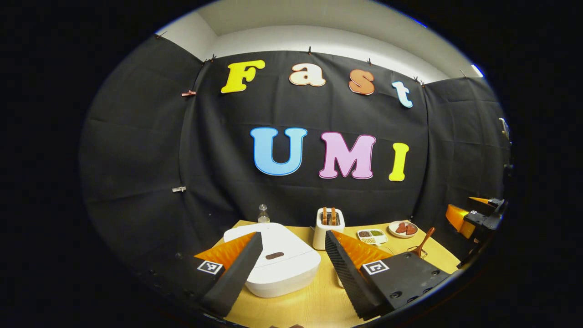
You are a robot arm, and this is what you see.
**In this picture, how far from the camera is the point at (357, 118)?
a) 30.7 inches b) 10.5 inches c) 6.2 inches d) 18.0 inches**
a)

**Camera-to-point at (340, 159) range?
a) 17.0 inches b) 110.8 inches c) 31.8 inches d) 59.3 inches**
c)

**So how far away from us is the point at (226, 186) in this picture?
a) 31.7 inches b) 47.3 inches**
a)

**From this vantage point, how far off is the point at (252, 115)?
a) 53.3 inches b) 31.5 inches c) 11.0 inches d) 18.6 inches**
b)

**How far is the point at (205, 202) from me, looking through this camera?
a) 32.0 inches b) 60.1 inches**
a)

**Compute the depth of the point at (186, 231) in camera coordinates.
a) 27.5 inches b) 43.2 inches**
a)

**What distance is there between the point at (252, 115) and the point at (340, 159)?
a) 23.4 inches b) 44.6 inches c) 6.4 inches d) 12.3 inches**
a)

